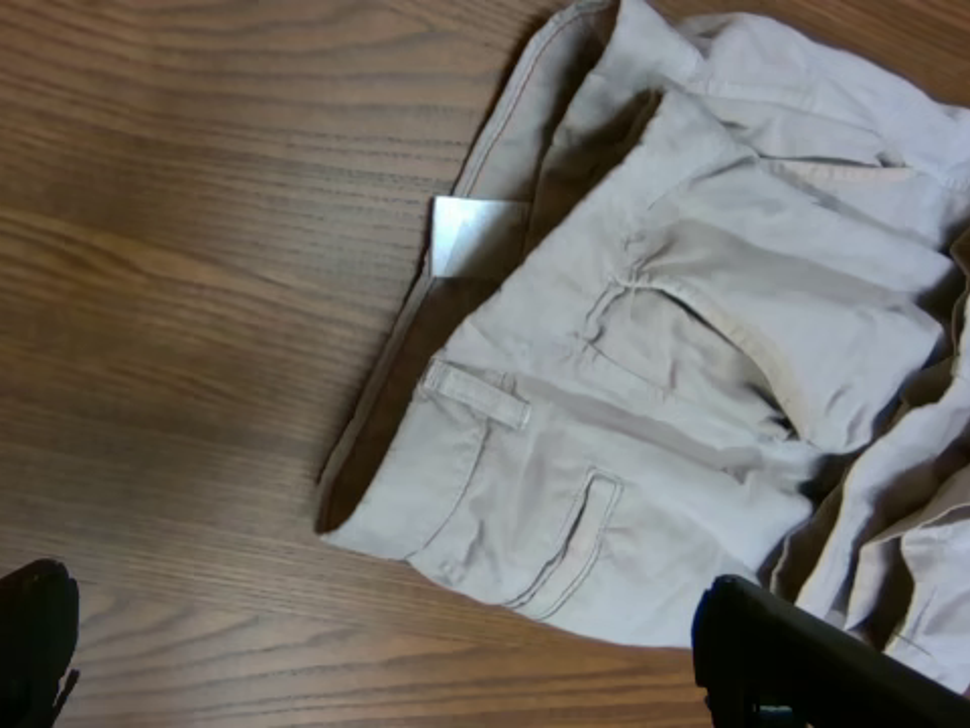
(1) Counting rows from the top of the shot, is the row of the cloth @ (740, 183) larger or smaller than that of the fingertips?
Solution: smaller
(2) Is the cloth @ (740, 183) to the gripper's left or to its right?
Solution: right
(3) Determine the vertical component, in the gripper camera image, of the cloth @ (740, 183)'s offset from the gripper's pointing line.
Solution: 2.1 centimeters up
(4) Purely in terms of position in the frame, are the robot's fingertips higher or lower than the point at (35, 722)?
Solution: higher
